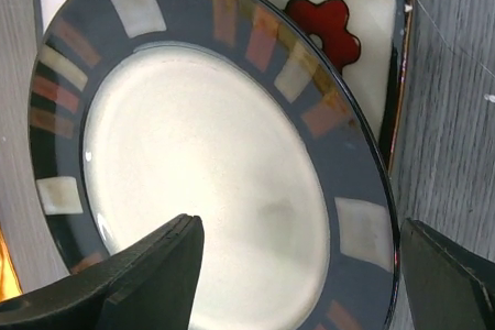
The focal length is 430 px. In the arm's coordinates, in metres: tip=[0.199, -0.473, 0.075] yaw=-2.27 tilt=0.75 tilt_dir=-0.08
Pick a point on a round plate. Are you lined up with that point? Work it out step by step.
Round plate: at (168, 70)
Where the gripper would land if it went straight down: (330, 203)
Gap right in the picture: about -0.084 m
Gap up in the picture: about 0.048 m
Picture right, in the arm's axes = (cos(yaw), sin(yaw)) = (cos(-2.27), sin(-2.27)) = (-0.644, -0.765)
Picture up, in the arm's axes = (-sin(yaw), cos(yaw)) = (0.765, -0.644)
Move = gap right * picture right + gap up * picture up = -0.084 * (-0.644, -0.765) + 0.048 * (0.765, -0.644) = (0.091, 0.033) m
Target = tip + move = (0.199, -0.473) + (0.091, 0.033) = (0.290, -0.440) m
Length of the move = sqrt(0.091^2 + 0.033^2) = 0.097 m
Lined up (within 0.02 m)? 0.097 >= 0.02, so no
